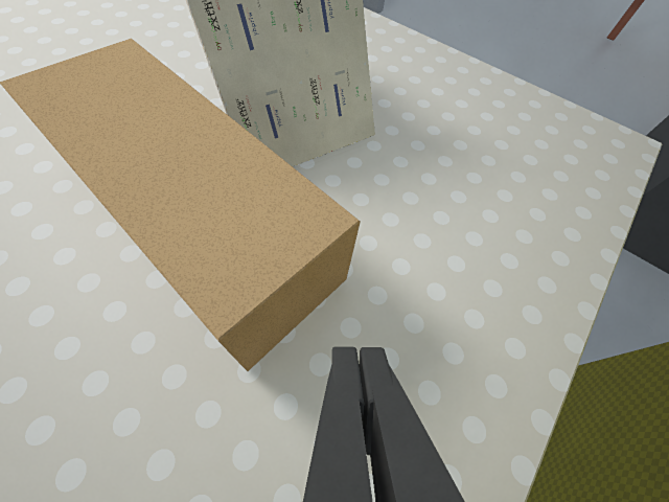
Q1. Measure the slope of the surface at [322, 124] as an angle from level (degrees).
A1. 64 degrees.

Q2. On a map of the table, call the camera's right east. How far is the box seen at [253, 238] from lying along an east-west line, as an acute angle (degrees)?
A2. 44 degrees.

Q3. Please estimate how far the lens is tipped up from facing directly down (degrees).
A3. 31 degrees.

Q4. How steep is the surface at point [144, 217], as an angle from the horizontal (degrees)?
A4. 0 degrees.

